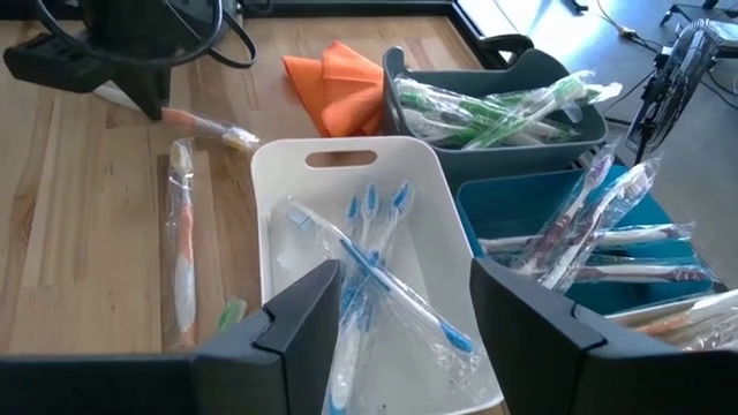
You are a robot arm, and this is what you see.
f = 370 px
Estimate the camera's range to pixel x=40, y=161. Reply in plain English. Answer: About 315 mm from the camera.
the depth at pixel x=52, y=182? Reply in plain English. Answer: 305 mm or so.
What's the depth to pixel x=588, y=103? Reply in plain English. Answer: I'd estimate 365 mm.
